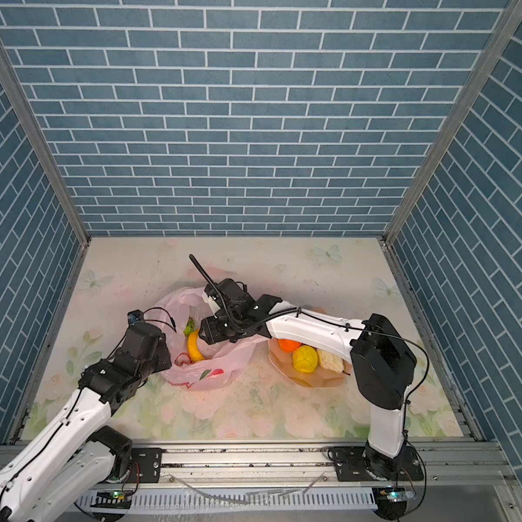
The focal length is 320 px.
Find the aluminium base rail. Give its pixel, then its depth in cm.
(195, 479), 74.2 cm
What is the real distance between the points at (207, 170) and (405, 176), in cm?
65.8
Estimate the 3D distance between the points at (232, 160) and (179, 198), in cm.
23.8
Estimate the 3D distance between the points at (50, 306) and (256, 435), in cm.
75.0
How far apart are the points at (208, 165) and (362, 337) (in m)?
0.73
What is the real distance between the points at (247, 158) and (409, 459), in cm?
91.3
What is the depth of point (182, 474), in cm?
74.4
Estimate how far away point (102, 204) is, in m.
1.16
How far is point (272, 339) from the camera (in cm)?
63.8
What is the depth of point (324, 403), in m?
0.85
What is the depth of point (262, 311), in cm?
64.2
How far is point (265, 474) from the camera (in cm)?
74.2
